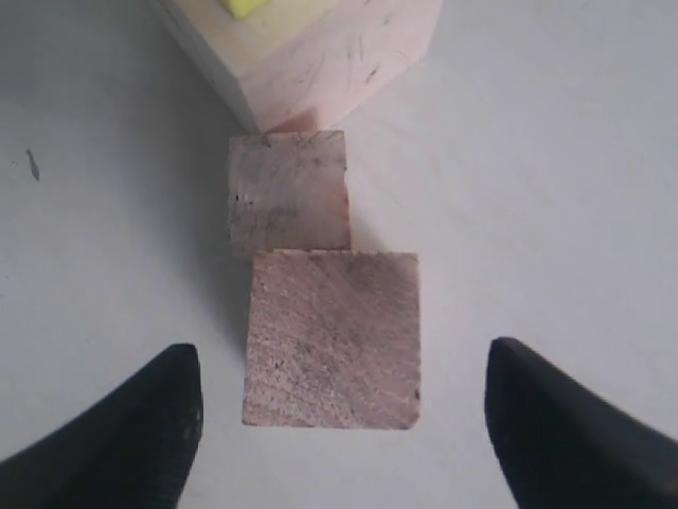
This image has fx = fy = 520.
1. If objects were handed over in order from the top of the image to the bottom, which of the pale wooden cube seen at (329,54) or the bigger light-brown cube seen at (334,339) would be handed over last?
the bigger light-brown cube
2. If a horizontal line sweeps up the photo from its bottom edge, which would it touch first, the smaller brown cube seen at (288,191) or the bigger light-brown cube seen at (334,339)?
the bigger light-brown cube
